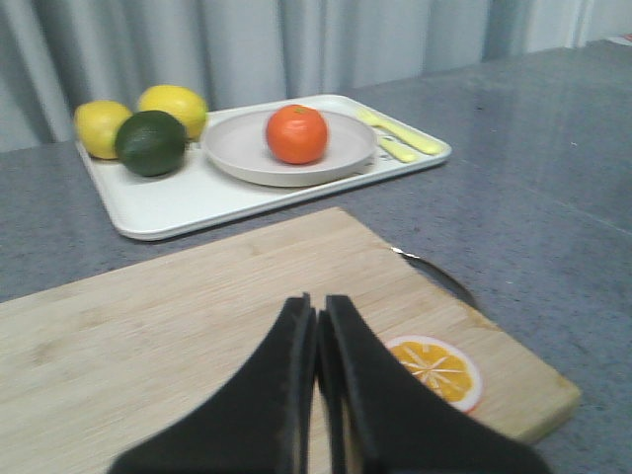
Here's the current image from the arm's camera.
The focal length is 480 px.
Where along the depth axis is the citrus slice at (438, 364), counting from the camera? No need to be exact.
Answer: around 27 cm
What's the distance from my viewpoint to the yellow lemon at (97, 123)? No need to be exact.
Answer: around 52 cm
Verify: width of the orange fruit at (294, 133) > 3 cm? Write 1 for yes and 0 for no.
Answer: 1
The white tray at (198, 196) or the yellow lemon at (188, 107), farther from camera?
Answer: the yellow lemon
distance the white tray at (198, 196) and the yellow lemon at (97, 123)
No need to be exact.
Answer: around 15 cm
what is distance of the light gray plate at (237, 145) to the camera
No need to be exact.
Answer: around 58 cm
